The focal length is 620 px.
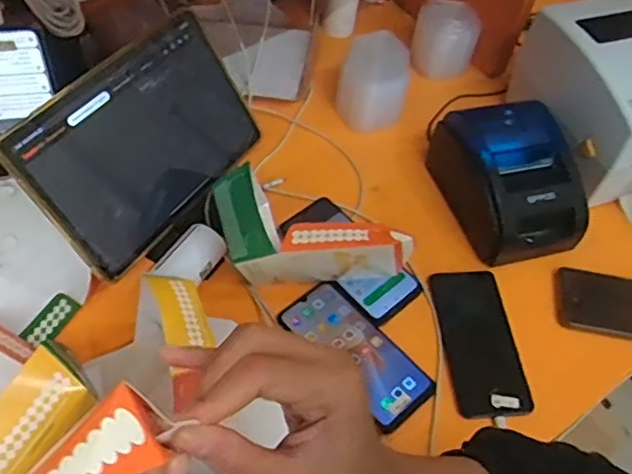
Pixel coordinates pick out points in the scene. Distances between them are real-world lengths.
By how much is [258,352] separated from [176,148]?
449 millimetres

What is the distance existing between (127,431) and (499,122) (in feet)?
1.962

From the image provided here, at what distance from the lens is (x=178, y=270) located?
667 mm

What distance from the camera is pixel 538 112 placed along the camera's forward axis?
72.1 centimetres

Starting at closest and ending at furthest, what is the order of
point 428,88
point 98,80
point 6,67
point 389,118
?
point 98,80 → point 6,67 → point 389,118 → point 428,88

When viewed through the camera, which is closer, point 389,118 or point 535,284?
point 535,284

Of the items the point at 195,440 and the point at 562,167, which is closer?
the point at 195,440

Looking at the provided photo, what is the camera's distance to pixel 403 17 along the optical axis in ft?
3.328

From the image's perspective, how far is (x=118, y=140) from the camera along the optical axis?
61.6 cm

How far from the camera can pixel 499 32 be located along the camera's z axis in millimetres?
904

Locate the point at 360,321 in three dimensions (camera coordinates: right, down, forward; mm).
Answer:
(47, 90, 654)

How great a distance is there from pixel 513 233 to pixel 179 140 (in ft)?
1.243

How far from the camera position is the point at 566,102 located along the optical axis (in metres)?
0.734

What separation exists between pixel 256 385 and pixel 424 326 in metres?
0.424

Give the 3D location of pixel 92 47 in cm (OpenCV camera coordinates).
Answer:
(-29.5, -25.1, 81.8)

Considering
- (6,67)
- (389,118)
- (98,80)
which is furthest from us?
(389,118)

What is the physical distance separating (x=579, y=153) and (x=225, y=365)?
0.607m

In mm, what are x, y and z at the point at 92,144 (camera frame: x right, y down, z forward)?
(-214, -89, 595)

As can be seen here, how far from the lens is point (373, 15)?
3.396ft

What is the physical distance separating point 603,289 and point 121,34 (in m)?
0.678

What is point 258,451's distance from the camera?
0.253 meters

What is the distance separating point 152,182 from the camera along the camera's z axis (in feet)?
2.133

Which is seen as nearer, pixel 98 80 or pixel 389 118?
pixel 98 80
